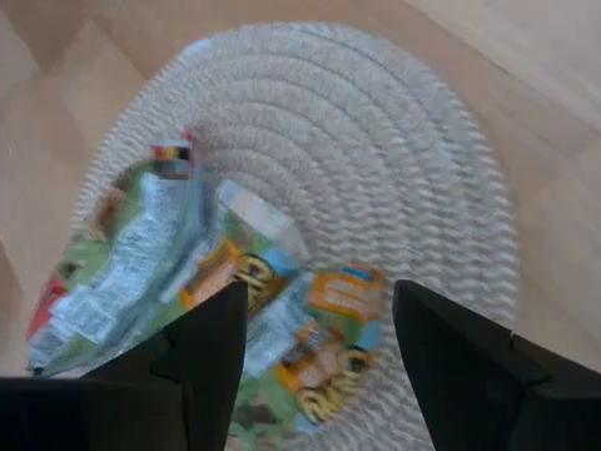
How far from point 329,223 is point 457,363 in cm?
approximately 8.3 centimeters

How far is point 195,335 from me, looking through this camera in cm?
approximately 7.1 centimeters

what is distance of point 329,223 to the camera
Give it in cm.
approximately 15.1 centimeters

